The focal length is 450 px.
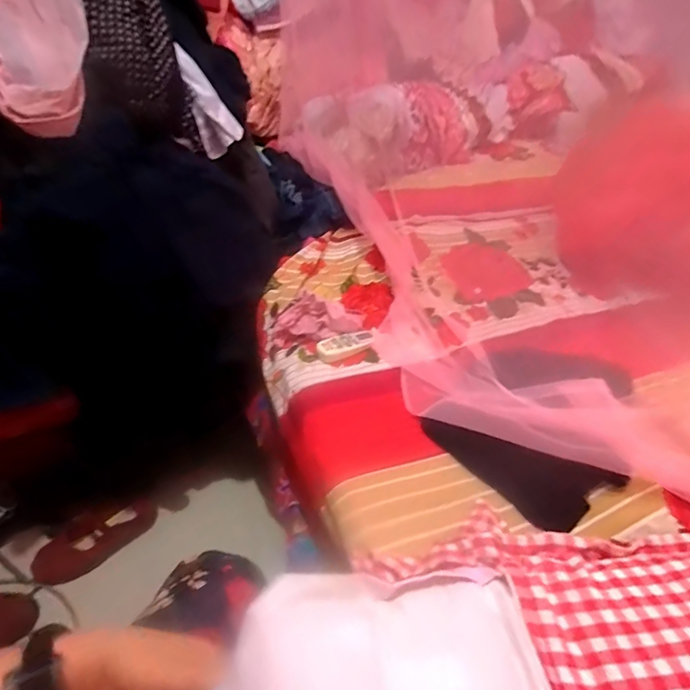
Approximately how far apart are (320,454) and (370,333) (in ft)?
0.792

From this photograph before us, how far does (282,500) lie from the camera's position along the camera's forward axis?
30.48 inches

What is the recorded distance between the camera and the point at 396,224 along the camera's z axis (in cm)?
101.8

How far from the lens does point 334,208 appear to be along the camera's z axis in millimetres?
1011

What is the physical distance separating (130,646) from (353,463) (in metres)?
0.323

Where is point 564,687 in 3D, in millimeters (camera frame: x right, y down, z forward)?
(158, 246, 321)

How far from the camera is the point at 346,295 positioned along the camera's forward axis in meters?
0.862

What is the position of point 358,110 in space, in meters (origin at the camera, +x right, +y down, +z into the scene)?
(0.035, -0.608, 1.163)

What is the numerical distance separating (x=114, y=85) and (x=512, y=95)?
1.335 metres

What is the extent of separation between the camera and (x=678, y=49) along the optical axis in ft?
6.188

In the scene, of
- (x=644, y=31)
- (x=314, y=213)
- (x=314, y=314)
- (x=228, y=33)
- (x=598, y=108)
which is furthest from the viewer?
(x=644, y=31)

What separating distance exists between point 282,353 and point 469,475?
0.350 metres

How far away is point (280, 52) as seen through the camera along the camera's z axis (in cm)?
133.9

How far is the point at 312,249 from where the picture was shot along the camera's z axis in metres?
0.941

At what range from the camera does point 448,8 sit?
62.32 inches

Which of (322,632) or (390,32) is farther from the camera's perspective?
(390,32)

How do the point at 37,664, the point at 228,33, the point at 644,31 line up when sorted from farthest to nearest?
the point at 644,31, the point at 228,33, the point at 37,664

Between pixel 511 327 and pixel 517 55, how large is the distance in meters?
1.375

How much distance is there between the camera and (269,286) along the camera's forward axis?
846 millimetres

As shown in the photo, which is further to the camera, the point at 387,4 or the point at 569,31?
the point at 569,31

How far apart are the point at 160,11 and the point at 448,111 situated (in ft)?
2.966

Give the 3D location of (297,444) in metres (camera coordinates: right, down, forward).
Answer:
(-0.068, 0.142, 0.643)

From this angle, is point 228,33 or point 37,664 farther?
point 228,33
